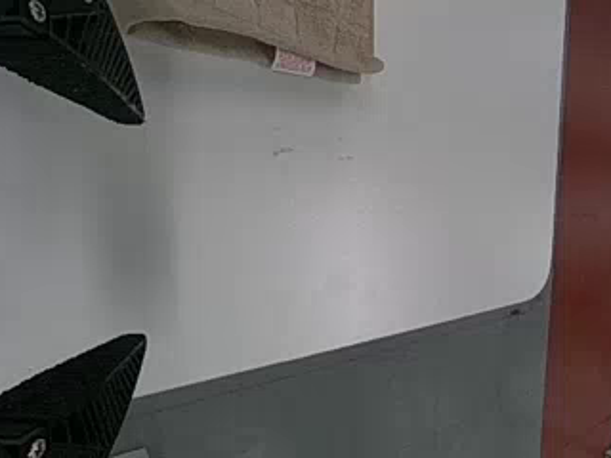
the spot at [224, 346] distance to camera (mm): 256
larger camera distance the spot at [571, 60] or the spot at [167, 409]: spot at [571, 60]
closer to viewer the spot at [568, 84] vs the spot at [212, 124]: spot at [212, 124]
